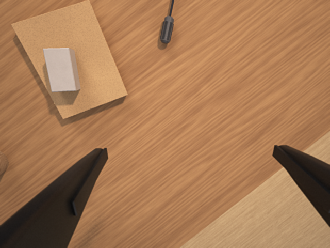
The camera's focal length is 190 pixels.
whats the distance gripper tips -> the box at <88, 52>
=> I'd put it at 291 mm.
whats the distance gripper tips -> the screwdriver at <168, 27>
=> I'd put it at 305 mm.
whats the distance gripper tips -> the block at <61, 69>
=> I'd put it at 266 mm.
